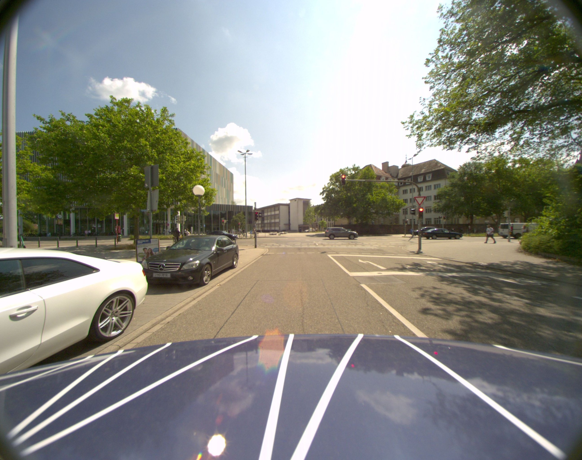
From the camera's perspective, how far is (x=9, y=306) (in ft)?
6.89

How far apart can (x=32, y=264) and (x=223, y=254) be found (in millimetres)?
4437

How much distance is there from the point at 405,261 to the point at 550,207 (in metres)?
8.75

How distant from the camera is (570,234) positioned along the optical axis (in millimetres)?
8532

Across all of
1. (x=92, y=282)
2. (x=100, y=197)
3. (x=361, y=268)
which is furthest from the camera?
(x=100, y=197)

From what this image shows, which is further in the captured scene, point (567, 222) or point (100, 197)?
point (100, 197)

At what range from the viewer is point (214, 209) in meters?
69.1

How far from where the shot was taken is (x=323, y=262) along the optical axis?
10.3 meters

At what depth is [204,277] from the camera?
5.93 metres

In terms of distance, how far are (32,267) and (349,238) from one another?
91.2 ft

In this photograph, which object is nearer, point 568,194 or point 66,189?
point 568,194

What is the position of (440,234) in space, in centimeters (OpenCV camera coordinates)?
(1926, 25, 2658)

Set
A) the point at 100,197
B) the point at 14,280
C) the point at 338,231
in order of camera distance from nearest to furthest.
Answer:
1. the point at 14,280
2. the point at 100,197
3. the point at 338,231

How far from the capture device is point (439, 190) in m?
52.9

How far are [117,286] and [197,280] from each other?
2.36 meters

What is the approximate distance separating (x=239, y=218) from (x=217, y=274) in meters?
47.1

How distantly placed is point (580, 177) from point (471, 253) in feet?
20.3

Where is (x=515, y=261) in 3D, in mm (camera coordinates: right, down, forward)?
(10344, 1342, 9455)

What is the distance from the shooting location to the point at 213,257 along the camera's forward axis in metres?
6.61

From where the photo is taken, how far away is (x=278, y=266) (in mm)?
9772

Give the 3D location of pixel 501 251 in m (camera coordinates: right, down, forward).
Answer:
(12.94, 1.20, 12.63)

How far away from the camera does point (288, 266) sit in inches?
372

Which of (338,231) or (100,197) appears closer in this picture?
(100,197)
